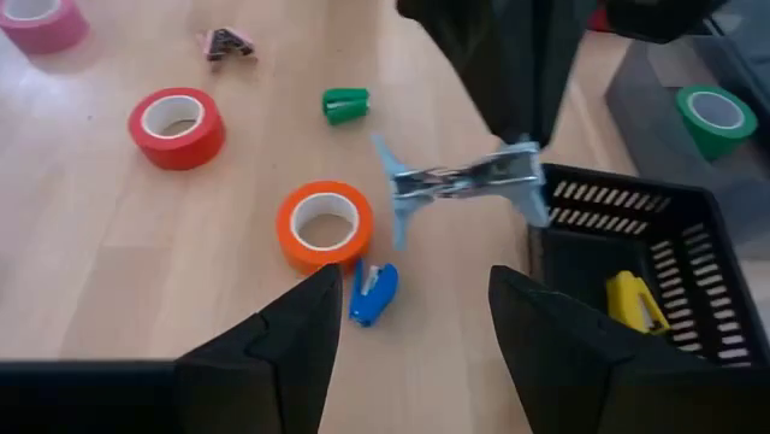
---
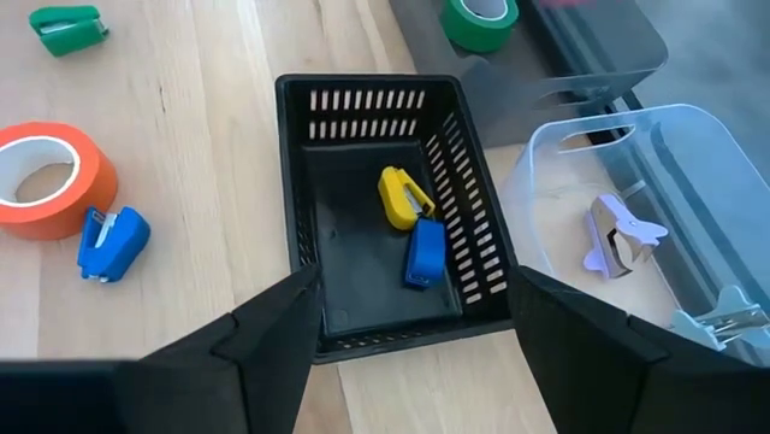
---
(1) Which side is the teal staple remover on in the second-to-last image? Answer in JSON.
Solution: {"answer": "right"}
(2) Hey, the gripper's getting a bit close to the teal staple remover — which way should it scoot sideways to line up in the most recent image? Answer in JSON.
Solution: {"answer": "left"}
